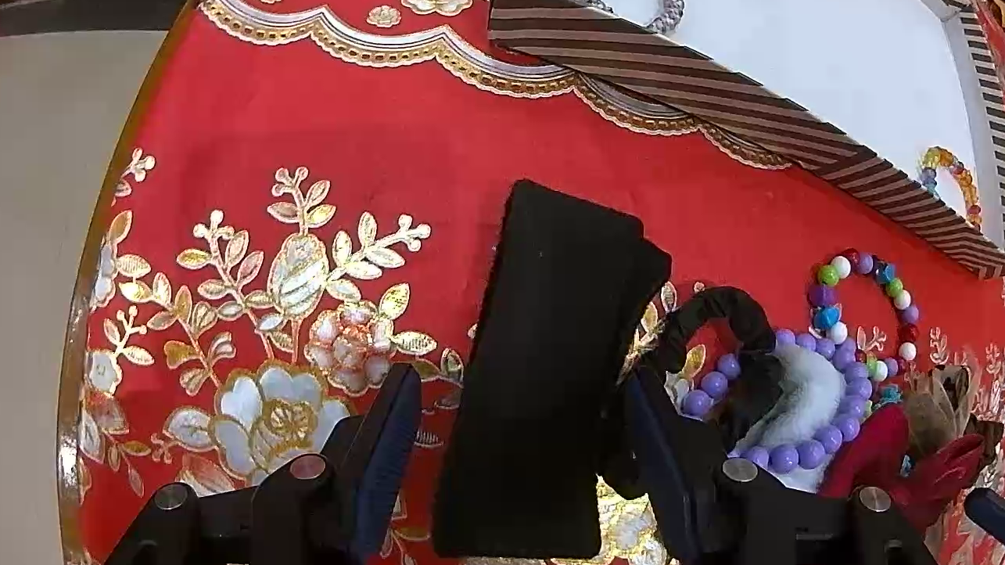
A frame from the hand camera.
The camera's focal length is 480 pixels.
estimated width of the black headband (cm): 4.1
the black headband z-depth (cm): 12.3
